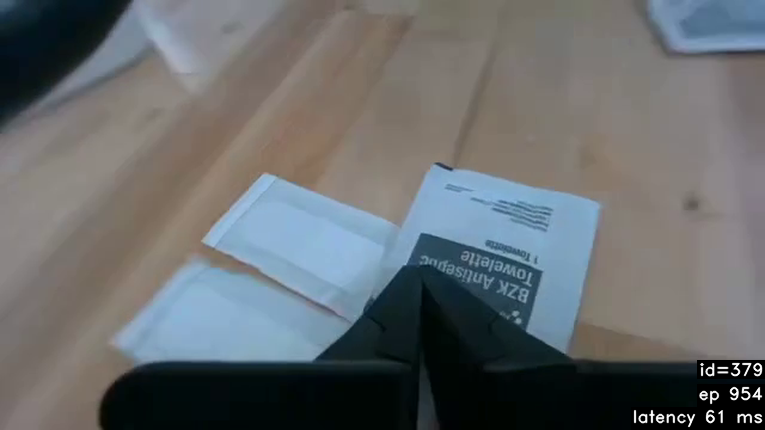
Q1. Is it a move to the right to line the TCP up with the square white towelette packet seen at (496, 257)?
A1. Yes.

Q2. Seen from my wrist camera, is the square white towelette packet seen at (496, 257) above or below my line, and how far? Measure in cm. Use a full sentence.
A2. Aligning the fingers with the square white towelette packet seen at (496, 257), as seen in the wrist camera, takes a vertical move of 0.6 cm up.

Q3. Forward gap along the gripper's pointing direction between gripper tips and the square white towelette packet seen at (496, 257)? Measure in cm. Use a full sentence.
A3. In the pointing direction, the distance still to close between the jaws and the square white towelette packet seen at (496, 257) is 0.5 cm.

